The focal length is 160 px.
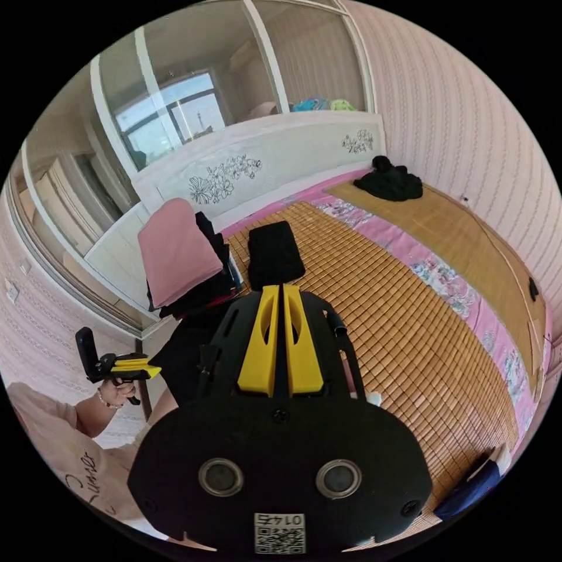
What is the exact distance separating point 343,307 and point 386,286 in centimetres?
16.1

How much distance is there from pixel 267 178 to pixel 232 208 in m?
0.232

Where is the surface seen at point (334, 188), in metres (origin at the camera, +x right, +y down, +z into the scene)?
(0.308, -0.585, 0.855)

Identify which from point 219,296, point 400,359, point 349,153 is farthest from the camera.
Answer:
point 349,153

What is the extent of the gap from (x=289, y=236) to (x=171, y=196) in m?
0.571

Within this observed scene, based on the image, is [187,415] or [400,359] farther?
[400,359]

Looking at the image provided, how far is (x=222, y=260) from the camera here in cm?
45.0

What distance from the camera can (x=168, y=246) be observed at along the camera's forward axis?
0.376 m

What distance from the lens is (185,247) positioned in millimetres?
379

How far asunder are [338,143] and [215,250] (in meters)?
0.952

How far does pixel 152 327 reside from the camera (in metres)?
1.139

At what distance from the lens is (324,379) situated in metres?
0.059

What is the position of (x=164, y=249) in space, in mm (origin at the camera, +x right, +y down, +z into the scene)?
(-323, -99, 375)

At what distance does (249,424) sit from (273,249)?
56.0cm

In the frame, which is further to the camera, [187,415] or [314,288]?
[314,288]

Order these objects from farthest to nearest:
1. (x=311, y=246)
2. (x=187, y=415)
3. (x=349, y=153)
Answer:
(x=349, y=153)
(x=311, y=246)
(x=187, y=415)

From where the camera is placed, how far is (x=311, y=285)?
1.662 ft

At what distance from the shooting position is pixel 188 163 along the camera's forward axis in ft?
1.696

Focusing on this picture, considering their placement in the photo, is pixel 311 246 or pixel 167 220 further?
pixel 311 246

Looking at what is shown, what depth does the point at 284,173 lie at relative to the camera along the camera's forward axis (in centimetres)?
74.0

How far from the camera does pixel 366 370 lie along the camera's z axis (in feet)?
1.106

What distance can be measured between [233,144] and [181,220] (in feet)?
1.566

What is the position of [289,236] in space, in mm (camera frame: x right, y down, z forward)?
(24, -187, 598)
